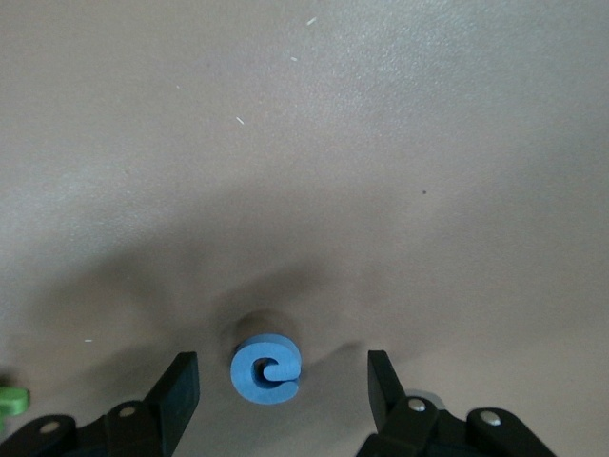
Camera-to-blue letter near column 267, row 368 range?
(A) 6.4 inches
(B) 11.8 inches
A

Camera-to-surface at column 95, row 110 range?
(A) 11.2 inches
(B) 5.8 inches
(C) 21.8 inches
B

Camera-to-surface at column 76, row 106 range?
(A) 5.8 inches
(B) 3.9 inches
A

